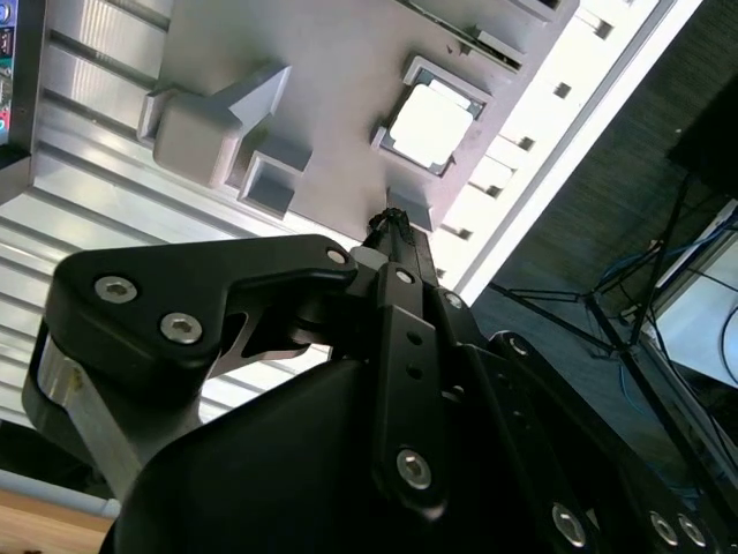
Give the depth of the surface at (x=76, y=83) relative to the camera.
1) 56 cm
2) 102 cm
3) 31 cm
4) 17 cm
3
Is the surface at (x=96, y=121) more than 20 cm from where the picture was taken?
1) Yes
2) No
1
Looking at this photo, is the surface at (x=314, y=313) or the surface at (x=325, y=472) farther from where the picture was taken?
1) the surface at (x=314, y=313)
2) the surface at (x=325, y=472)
1
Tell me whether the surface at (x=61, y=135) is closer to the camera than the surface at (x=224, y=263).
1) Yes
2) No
2
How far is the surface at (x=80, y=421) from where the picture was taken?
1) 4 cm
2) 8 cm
2
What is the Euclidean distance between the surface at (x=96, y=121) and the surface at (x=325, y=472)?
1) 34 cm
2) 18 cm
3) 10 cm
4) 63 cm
1
